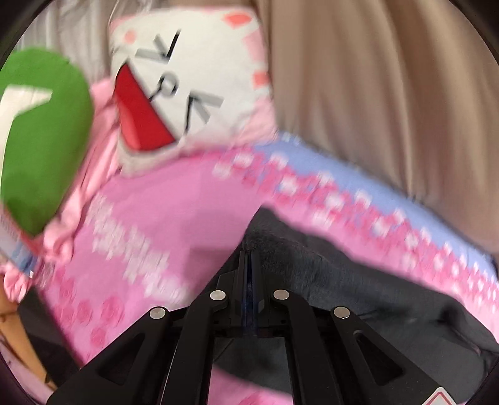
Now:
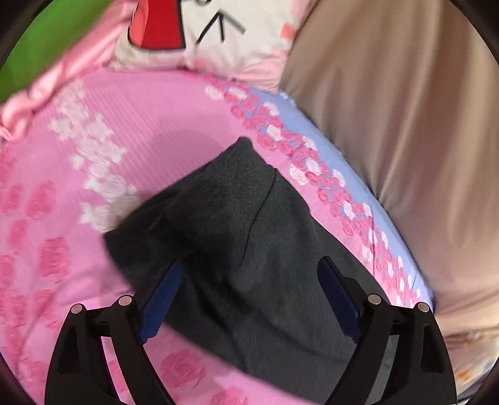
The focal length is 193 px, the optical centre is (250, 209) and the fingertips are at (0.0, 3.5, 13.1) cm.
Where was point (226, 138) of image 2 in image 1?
[247, 215]
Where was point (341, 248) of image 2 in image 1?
[373, 273]
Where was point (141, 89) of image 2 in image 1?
[158, 191]
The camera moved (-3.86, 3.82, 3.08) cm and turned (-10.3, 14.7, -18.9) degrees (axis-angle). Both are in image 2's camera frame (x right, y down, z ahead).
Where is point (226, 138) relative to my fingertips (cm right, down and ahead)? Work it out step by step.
Match in image 1: (247, 215)
Lens distortion: too large to triangulate
Depth by eye ≈ 24.0 cm
Right of the camera ≈ -3.0 cm
Down from the camera ≈ -9.2 cm
Offset = (right, down, depth) − fingertips = (-3.0, -9.2, 24.0) − (0.0, 3.5, 13.1) = (-3.0, -12.7, 10.9) cm
Would closing now pinch that exact spot? no
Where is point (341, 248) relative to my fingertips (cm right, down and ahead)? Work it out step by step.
Match in image 1: (373, 273)
Lens distortion: too large to triangulate
Depth by eye ≈ 24.9 cm
Right of the camera ≈ 13.0 cm
Down from the camera ≈ 5.7 cm
Offset = (right, down, depth) − fingertips = (13.0, 5.7, 24.9) − (0.0, 3.5, 13.1) = (13.0, 2.2, 11.8) cm
Would closing now pinch that exact spot? no
